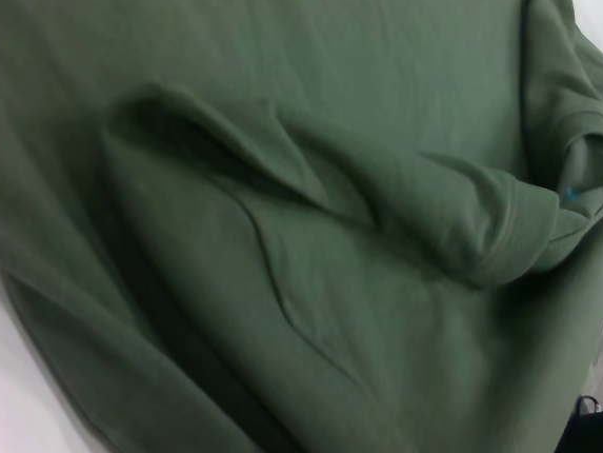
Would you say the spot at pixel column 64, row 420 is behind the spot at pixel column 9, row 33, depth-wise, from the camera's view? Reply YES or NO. NO
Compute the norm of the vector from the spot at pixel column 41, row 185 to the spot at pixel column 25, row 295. 3.1 centimeters
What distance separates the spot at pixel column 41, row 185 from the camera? 17.3 centimeters
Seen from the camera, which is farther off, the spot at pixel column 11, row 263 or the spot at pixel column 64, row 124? the spot at pixel column 64, row 124
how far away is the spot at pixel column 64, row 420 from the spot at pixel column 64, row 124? 8.2 centimeters
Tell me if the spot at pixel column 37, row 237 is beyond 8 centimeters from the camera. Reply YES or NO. YES
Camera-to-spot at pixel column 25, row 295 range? 16.1 centimeters
